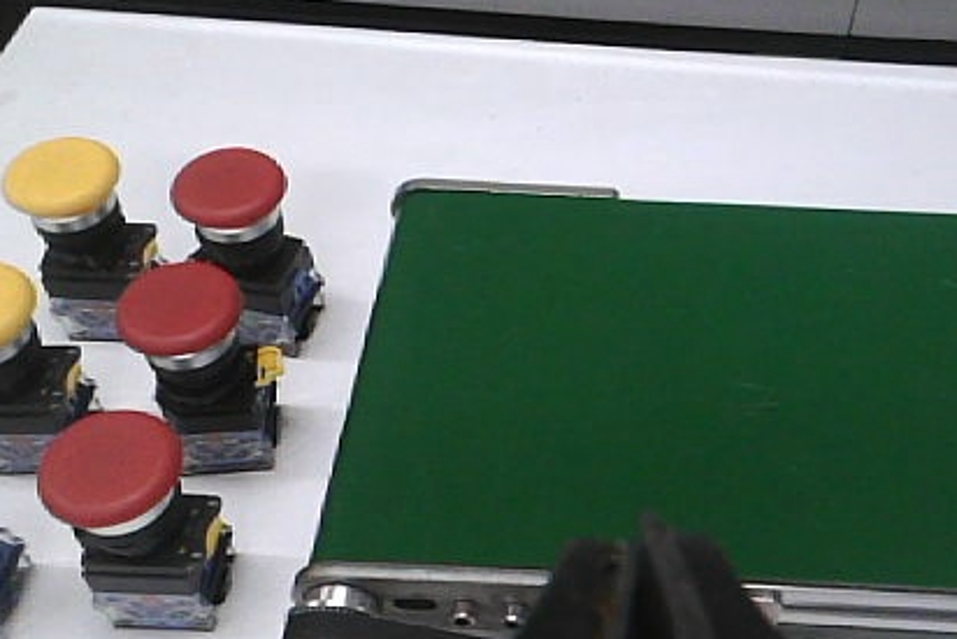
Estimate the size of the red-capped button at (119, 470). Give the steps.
Actual size ~ 3.7 cm
Endpoints: (40, 470), (180, 470)
Size in the image = 180 - 40 = 140 px
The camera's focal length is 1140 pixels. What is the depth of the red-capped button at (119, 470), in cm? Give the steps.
Distance = focal length * actual size / size in the image = 1140 * 3.7 / 140 = 30.1 cm
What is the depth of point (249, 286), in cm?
41.3
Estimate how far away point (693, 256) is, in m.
0.39
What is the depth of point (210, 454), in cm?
39.5
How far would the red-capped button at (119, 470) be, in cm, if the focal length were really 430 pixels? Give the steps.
Distance = focal length * actual size / size in the image = 430 * 3.7 / 140 = 11.4 cm
